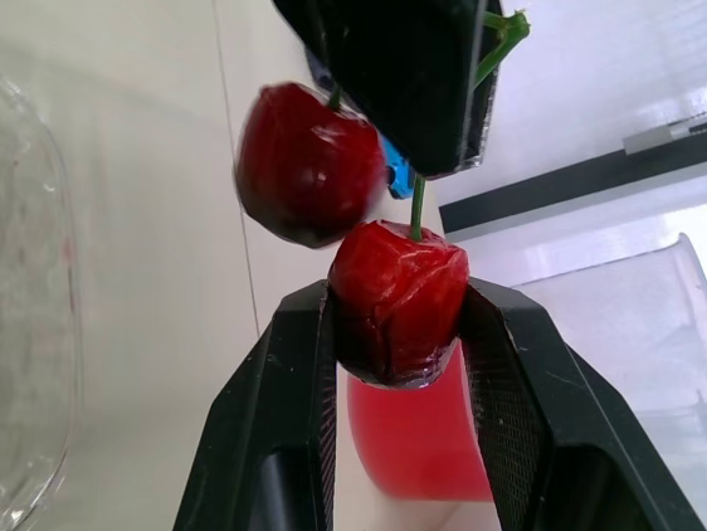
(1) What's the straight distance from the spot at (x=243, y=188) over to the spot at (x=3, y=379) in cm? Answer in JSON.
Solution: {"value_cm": 16.1}
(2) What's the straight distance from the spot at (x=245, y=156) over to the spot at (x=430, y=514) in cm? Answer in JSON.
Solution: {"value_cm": 43.2}
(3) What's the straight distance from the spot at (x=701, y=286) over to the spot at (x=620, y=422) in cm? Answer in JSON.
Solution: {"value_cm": 29.7}
